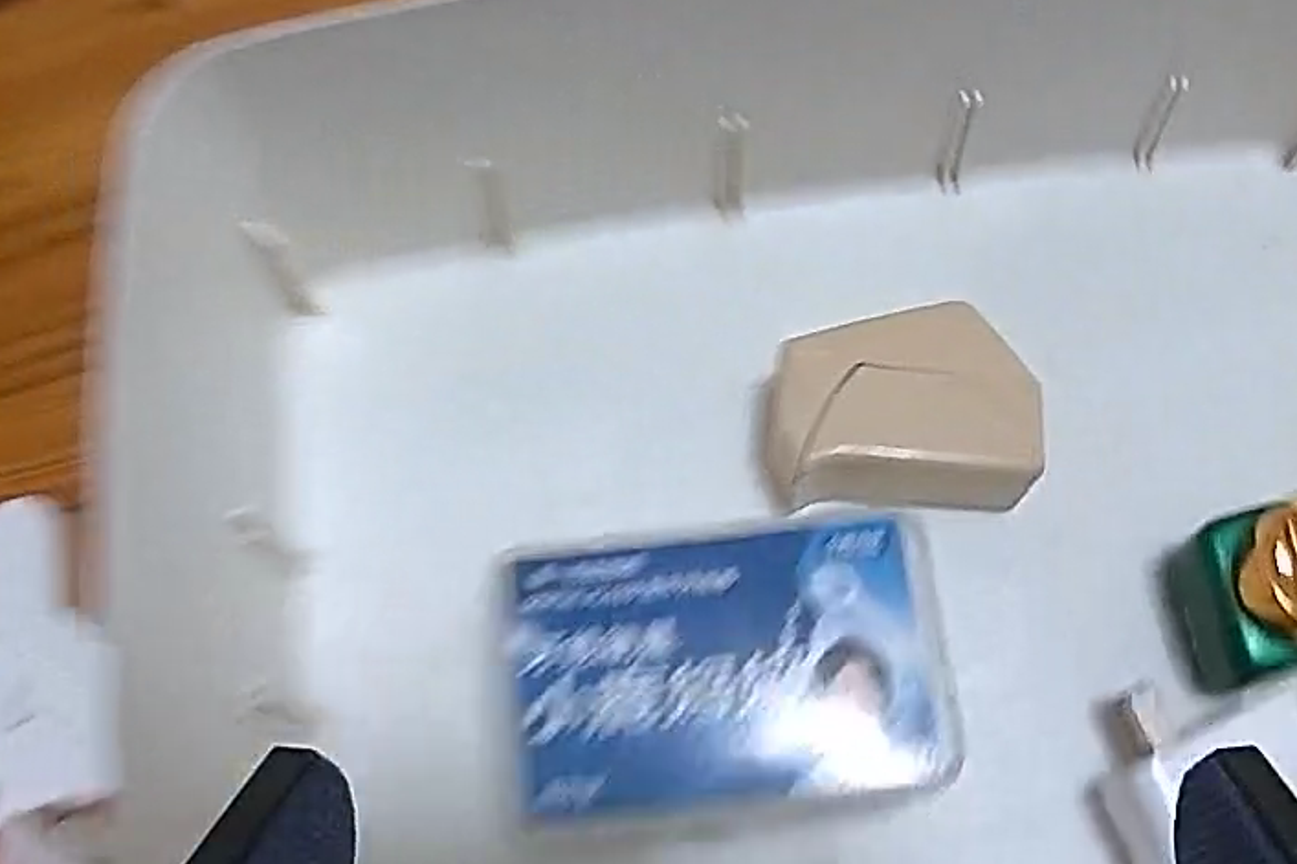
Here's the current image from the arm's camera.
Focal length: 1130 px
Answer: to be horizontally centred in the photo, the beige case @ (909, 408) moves left.
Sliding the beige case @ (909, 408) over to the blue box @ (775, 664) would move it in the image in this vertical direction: down.
